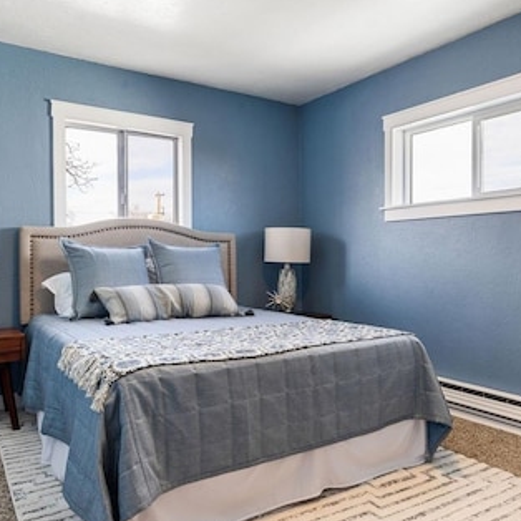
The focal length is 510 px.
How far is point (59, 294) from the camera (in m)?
3.457
